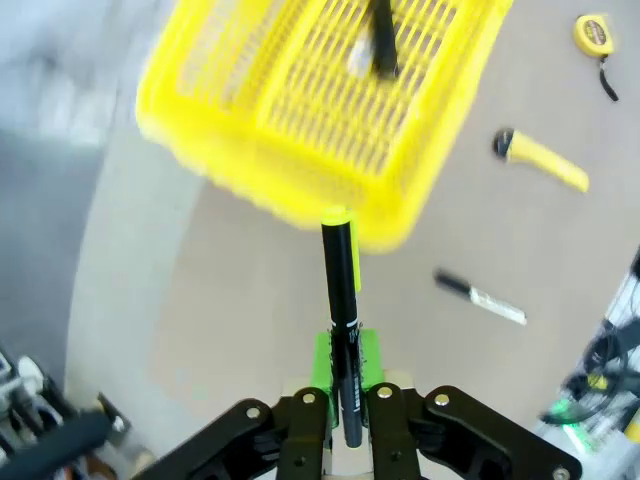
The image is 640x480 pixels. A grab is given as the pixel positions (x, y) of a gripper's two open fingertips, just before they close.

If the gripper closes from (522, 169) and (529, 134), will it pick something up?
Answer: Yes

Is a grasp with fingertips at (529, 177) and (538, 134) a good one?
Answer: Yes

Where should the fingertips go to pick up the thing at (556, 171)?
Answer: [[539, 176], [546, 144]]

